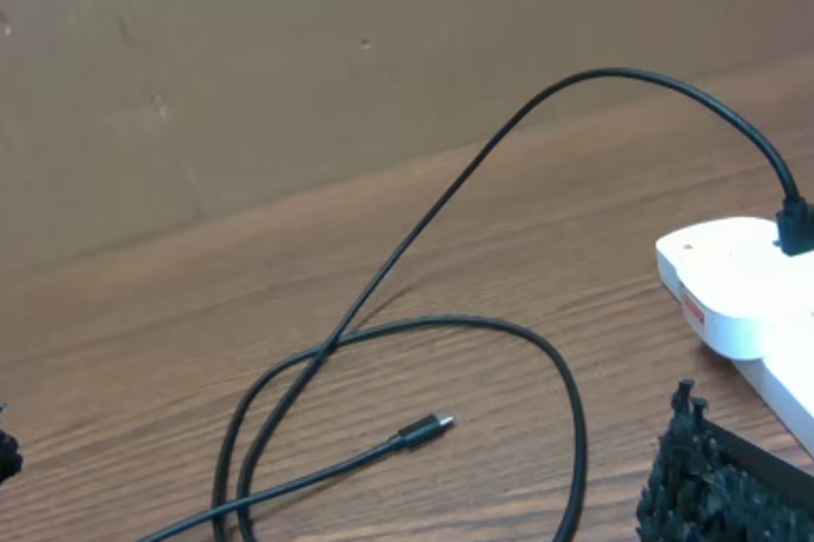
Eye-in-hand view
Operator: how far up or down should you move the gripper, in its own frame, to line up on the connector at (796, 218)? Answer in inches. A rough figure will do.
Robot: 2 in down
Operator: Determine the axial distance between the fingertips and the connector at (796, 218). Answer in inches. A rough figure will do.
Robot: 7 in
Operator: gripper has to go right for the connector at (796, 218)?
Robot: Yes
